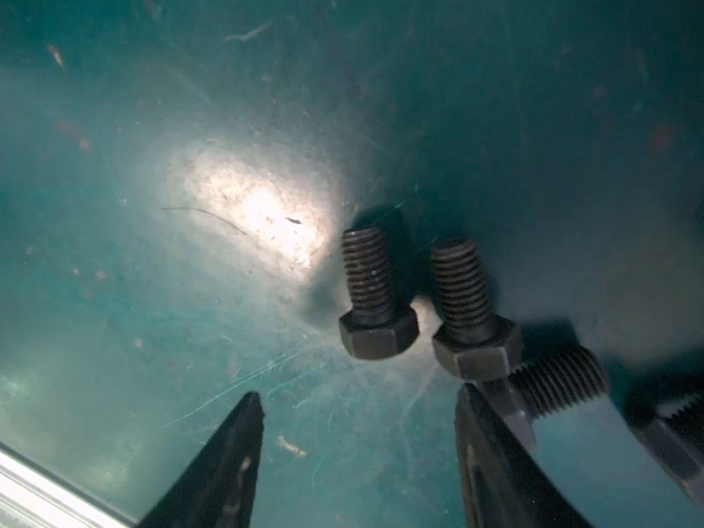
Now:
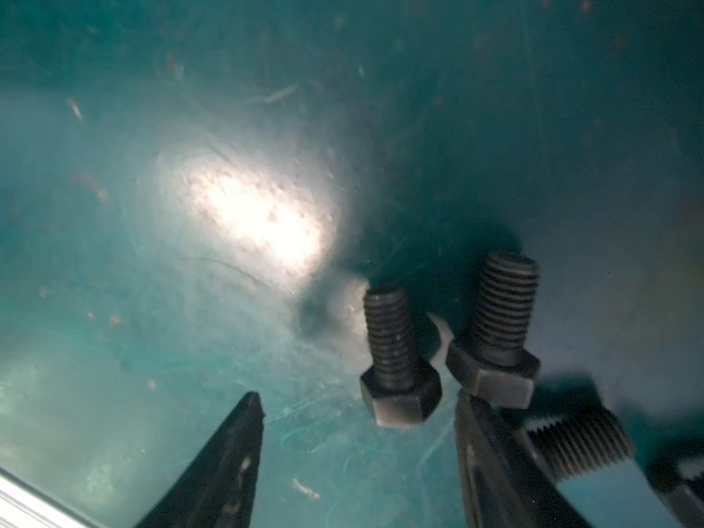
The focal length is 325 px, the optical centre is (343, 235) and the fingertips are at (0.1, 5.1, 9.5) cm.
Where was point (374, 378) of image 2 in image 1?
[351, 316]
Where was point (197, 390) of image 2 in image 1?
[182, 346]
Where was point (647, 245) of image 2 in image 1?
[619, 177]
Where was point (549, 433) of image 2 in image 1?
[528, 373]
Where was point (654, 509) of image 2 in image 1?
[629, 444]
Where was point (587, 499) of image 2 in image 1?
[564, 433]
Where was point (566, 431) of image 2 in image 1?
[544, 371]
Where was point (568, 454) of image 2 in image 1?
[545, 392]
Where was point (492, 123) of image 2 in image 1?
[463, 53]
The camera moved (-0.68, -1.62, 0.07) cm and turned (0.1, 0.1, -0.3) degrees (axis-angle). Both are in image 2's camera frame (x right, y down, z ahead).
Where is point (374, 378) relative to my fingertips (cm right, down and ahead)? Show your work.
Same point in image 1: (351, 316)
Lens distortion: small
Without the rotation = (351, 316) rotated by (-0.1, -0.1, 0.3) degrees = (350, 317)
Disparity in y = 317 − 378 = -61 px
Pixels from centre = 317 − 235 = 82 px
Depth = (focal length × move down − pixels from centre × move ahead) ÷ disparity = (325 × (-1.62) − 82 × 0.07) ÷ (-61) = (-526.5 − 5.74) ÷ (-61) = -532.24 ÷ (-61) = 8.7 cm
Right of the camera ≈ 0.8 cm
Down from the camera ≈ 3.6 cm
Offset = (right, down, depth) − fingertips = (0.8, 3.6, 8.7) − (0.1, 5.1, 9.5) = (0.7, -1.5, -0.8) cm
Between the fingers? maybe
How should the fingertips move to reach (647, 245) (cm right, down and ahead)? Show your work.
Same point in image 1: (619, 177)
Lens distortion: small
Without the rotation = (619, 177) rotated by (-0.1, -0.1, 0.3) degrees = (618, 179)
Disparity in y = 179 − 245 = -66 px
Pixels from centre = 179 − 235 = -56 px
Depth = (focal length × move down − pixels from centre × move ahead) ÷ disparity = (325 × (-1.62) − (-56) × 0.07) ÷ (-66) = (-526.5 − (-3.92)) ÷ (-66) = -522.58 ÷ (-66) = 7.9 cm
Right of the camera = (x − centre x) × depth ÷ focal length = (647 − 343) × 7.9 ÷ 325 = 7.4 cm
Down from the camera = (y − centre y) × depth ÷ focal length = (245 − 235) × 7.9 ÷ 325 = 0.2 cm
Offset = (right, down, depth) − fingertips = (7.4, 0.2, 7.9) − (0.1, 5.1, 9.5) = (7.3, -4.9, -1.6) cm
Between the fingers? no
